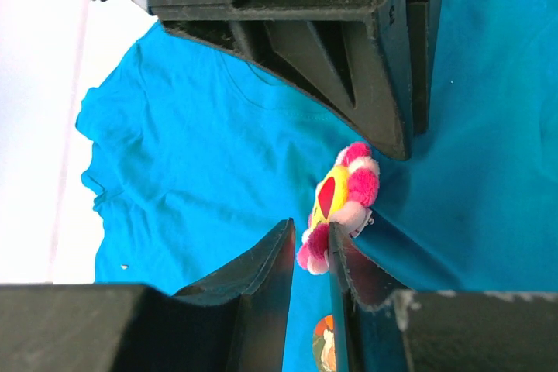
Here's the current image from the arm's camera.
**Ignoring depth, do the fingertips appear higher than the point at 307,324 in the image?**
Yes.

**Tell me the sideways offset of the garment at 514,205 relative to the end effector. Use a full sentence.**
To line the gripper up with the garment at 514,205, it needs to move 8.7 cm to the right.

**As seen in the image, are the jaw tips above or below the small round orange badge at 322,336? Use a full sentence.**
In the image, the jaw tips are above the small round orange badge at 322,336.

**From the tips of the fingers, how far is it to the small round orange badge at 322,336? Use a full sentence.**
From the end effector fingertips to the small round orange badge at 322,336 it is 7.9 cm.

